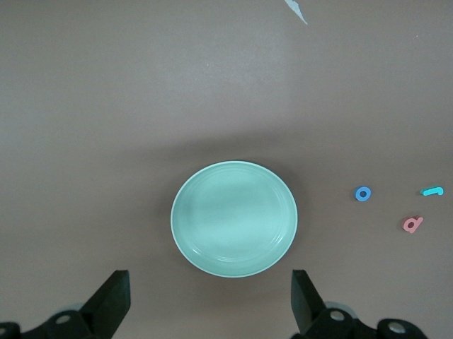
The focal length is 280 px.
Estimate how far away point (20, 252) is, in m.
0.459
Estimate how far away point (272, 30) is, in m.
0.386
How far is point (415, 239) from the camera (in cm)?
47.2
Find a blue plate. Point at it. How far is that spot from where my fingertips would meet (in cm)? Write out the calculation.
Where the fingertips would meet: pixel (211, 276), depth: about 16.4 cm
Blue plate: pixel (235, 210), depth: about 44.4 cm
Ahead = object depth - fingertip depth = 44.4 - 16.4 = 28.0 cm
Right of the fingertips: about 2.1 cm
Down from the fingertips: about -0.1 cm
Distance = sqrt(ahead^2 + right^2 + down^2) = sqrt(28.0^2 + 2.1^2 + (-0.1)^2) = 28.1 cm
